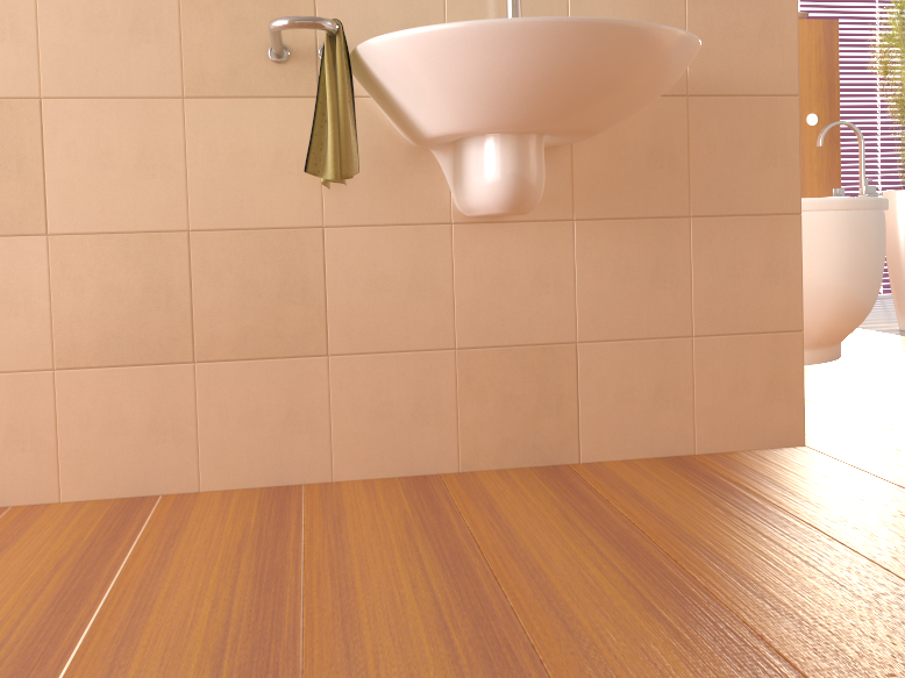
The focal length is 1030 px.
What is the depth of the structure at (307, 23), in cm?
195.1
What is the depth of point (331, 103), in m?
1.921
